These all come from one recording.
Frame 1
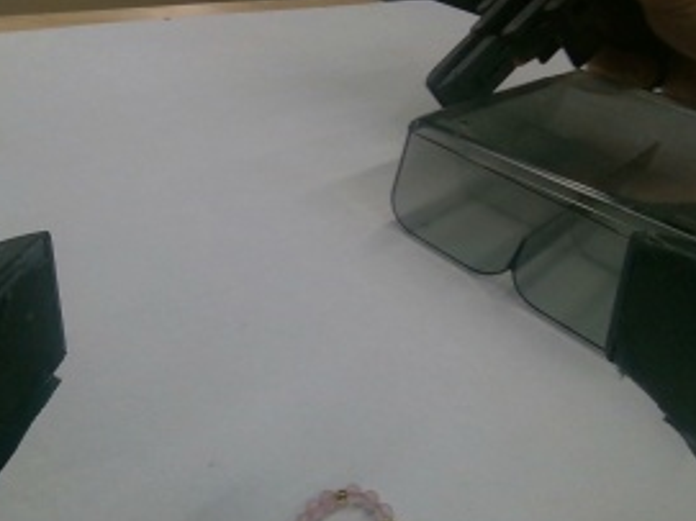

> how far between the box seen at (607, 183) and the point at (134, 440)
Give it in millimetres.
184
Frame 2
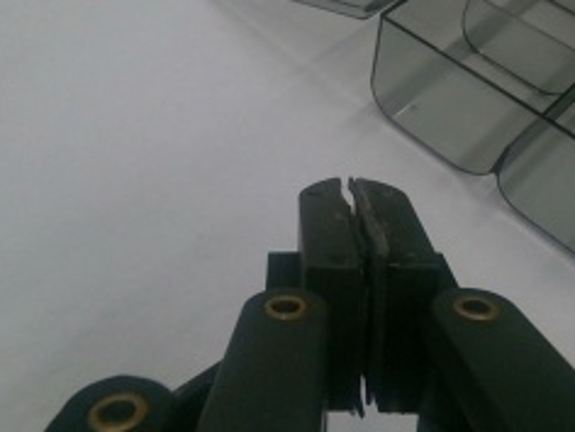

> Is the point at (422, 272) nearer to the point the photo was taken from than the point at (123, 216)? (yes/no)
yes
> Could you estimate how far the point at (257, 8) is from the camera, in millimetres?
256
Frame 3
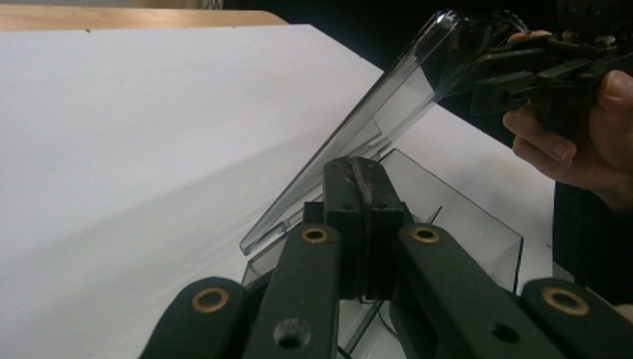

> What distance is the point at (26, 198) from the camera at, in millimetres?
181
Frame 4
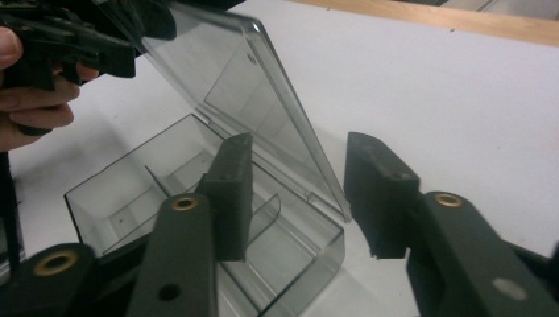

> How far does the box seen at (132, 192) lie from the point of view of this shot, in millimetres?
258
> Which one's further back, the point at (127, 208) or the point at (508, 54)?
point at (508, 54)
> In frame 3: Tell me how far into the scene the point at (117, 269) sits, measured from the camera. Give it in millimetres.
170
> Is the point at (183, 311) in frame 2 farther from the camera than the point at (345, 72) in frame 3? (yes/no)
no
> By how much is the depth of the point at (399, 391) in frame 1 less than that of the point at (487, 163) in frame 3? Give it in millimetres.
265
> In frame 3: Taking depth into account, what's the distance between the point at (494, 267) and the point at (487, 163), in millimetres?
226
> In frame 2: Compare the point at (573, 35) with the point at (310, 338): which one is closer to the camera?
point at (310, 338)
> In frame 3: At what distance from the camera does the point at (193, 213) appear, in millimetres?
214
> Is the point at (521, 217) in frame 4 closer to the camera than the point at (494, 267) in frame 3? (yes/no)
yes
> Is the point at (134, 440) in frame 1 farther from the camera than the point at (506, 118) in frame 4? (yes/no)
no
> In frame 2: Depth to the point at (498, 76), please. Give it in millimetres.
231
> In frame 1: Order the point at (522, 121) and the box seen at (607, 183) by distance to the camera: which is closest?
box seen at (607, 183)
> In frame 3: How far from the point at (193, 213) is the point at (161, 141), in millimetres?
76
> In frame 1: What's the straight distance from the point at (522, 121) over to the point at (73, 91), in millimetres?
243
